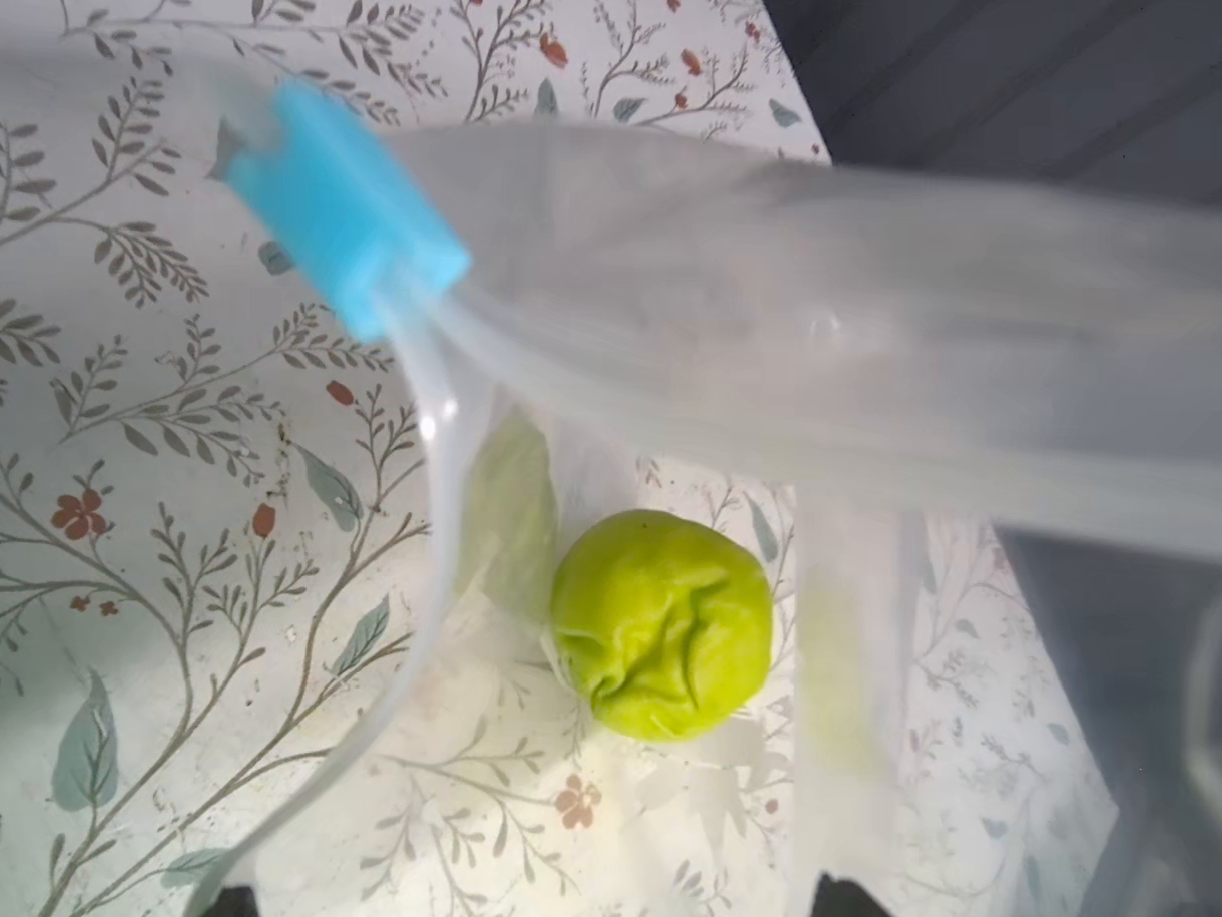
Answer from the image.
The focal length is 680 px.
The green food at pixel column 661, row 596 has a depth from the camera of 19.7 centimeters.
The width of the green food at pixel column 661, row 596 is 6.7 centimeters.
